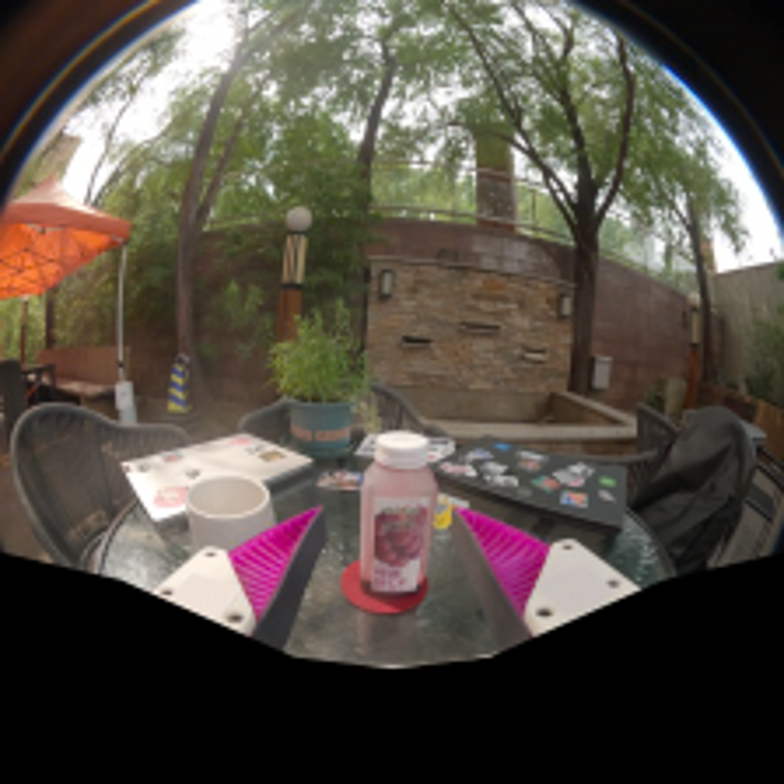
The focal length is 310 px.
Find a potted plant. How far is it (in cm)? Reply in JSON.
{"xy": [323, 372], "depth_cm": 57.6}
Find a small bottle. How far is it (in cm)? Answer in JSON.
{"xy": [397, 491], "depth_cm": 22.4}
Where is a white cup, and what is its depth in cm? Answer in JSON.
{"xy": [239, 502], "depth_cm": 27.8}
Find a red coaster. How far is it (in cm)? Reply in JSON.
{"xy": [348, 582], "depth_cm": 26.2}
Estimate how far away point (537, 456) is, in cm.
55.5
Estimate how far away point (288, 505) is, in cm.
39.9
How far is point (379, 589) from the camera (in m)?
0.247
